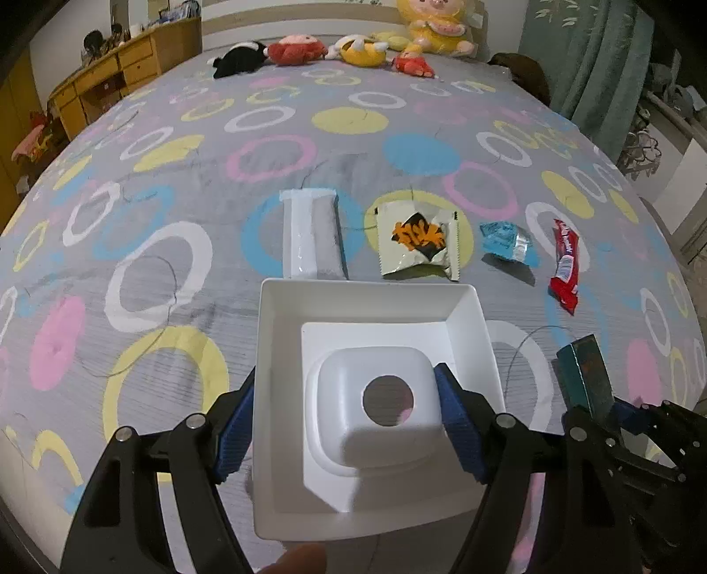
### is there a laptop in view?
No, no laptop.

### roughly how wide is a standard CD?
A standard CD is 12 cm across.

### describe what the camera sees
A gripper holds a white piece with a round hole over a square white tray, with small wrapped packets nearby and plush toys at the back.

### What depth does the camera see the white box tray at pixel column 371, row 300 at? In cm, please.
The camera is separated from the white box tray at pixel column 371, row 300 by 12.7 cm.

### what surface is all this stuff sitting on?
A bed with a circle-patterned cover

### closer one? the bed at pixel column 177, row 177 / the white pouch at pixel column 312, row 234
Of the bed at pixel column 177, row 177 and the white pouch at pixel column 312, row 234, the lower depth value goes to the white pouch.

